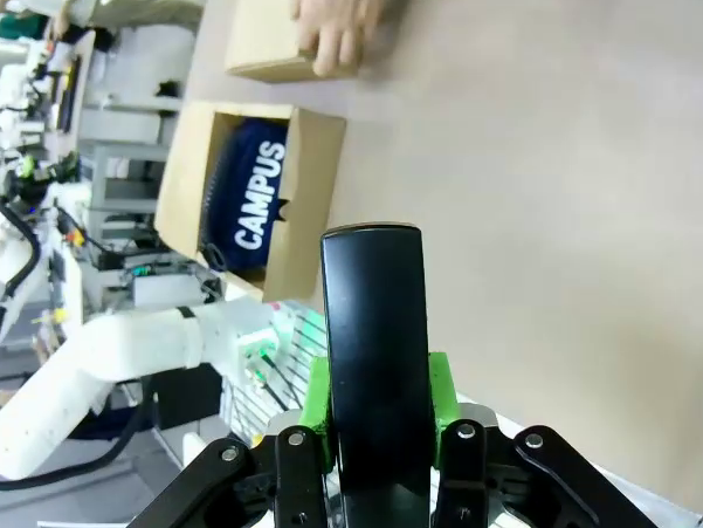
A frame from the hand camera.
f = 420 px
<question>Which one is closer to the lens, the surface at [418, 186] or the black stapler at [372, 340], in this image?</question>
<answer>The black stapler at [372, 340]</answer>
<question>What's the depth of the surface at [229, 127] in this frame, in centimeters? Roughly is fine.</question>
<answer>60 cm</answer>
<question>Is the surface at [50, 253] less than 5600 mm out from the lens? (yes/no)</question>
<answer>Yes</answer>
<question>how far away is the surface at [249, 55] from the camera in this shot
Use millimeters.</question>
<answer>505 mm</answer>
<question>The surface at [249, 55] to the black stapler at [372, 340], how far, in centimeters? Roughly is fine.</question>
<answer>51 cm</answer>
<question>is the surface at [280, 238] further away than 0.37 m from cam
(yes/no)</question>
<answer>Yes</answer>
